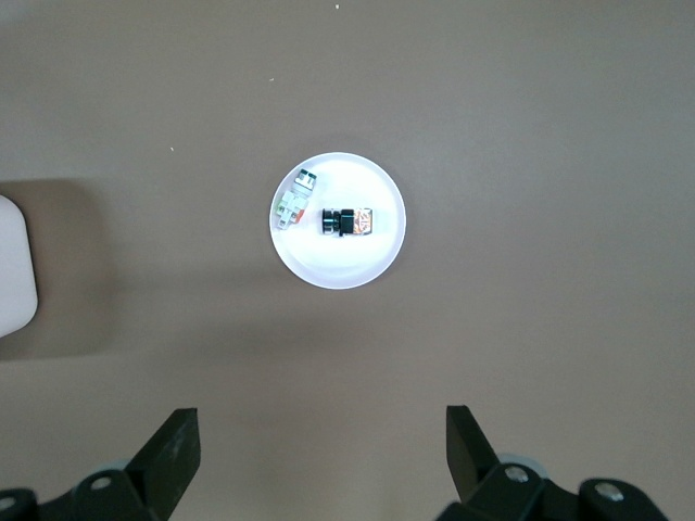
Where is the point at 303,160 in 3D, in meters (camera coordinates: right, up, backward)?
(-0.064, 0.140, -0.577)

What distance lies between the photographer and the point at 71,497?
100mm

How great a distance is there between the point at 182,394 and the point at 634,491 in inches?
24.59

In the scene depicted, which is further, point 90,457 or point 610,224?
point 90,457

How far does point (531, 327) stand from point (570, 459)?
215 mm

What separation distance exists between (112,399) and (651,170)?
836 millimetres

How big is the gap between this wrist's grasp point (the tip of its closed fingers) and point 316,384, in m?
0.47

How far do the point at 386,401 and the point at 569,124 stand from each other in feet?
1.52

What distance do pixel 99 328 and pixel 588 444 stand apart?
740 millimetres

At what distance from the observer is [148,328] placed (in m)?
0.61

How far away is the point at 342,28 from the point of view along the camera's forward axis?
1.820 ft

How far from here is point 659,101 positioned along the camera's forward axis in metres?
0.56

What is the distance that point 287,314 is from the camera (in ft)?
1.97

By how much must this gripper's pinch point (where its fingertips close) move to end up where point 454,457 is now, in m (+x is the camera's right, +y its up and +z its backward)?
(0.046, -0.006, 0.024)

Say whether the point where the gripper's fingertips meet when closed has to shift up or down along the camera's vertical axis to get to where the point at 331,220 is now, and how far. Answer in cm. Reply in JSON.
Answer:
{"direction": "up", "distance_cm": 11.5}

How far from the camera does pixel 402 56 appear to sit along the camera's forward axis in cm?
55.8

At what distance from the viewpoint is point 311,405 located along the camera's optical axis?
24.28 inches

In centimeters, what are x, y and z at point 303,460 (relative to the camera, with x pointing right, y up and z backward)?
(-7.0, -29.8, -62.8)

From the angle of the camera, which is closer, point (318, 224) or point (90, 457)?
point (318, 224)

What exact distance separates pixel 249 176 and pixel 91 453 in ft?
1.59

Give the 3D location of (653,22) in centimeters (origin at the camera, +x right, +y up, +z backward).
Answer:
(39.7, 31.5, -54.7)

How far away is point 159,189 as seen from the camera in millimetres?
584

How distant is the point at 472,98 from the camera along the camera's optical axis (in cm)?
56.3

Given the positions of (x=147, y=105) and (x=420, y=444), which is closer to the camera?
(x=147, y=105)

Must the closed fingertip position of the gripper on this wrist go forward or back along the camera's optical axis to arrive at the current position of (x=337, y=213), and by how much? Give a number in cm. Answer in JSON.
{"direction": "forward", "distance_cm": 40.4}
